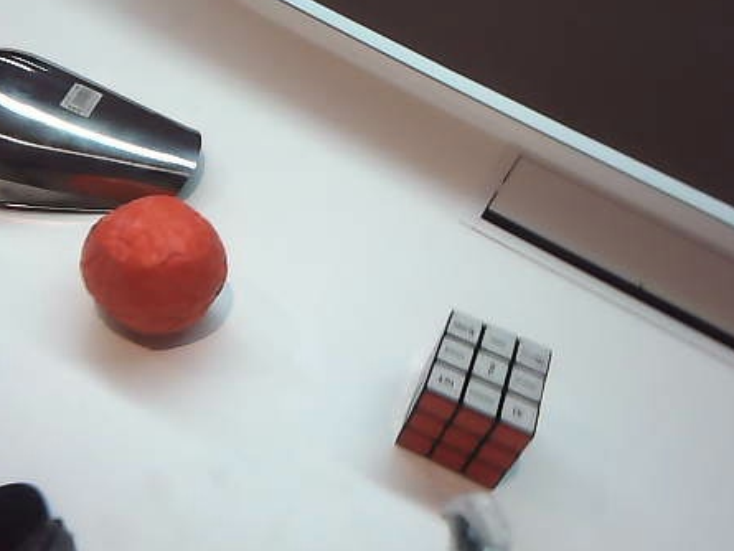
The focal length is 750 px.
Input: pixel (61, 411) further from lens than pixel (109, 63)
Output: no
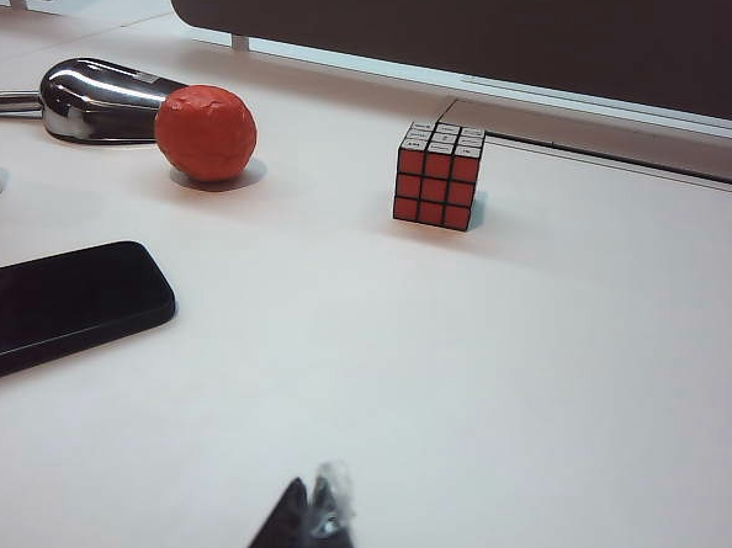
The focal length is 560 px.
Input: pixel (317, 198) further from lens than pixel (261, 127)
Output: no
